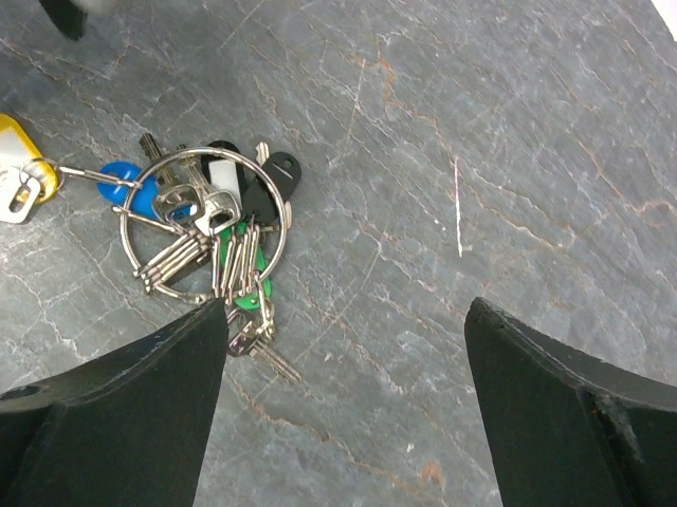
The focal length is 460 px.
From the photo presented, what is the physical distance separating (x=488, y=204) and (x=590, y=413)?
257 mm

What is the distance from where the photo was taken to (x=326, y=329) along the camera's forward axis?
0.851 ft

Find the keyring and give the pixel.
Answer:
(201, 226)

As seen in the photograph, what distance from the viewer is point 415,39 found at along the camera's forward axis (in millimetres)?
316

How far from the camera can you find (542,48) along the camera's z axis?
355 millimetres

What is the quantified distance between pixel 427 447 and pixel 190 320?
198mm

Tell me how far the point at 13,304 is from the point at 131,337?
0.053 metres

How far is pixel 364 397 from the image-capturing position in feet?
0.852

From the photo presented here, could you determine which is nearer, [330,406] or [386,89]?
[330,406]

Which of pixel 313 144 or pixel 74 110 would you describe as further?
pixel 313 144

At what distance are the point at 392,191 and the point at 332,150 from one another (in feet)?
0.150

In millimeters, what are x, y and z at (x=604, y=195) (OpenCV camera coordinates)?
(208, -45, 350)

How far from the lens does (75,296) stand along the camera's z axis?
22.2 centimetres

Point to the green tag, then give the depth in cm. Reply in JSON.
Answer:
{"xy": [251, 300], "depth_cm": 24.7}

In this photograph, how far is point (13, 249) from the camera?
8.56 inches

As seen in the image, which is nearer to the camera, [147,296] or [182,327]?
[182,327]

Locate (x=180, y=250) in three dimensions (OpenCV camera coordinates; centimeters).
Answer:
(-8.1, -0.1, 23.6)

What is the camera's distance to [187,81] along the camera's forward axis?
10.18 inches

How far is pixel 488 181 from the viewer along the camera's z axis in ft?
1.033
